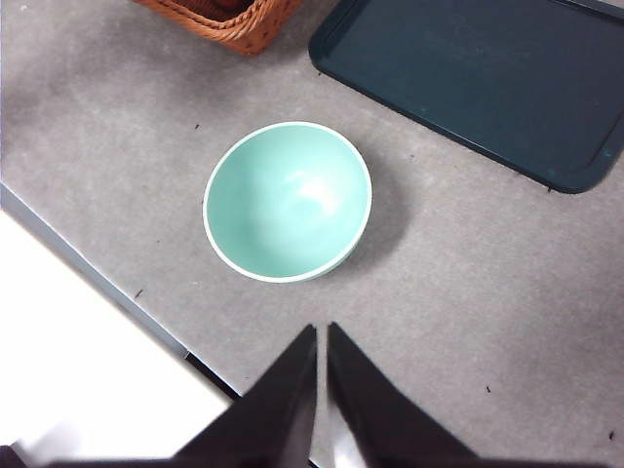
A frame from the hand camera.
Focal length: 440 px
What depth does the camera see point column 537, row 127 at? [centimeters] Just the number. 33.9
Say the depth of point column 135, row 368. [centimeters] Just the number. 34.5
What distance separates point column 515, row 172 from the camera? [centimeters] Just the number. 33.6
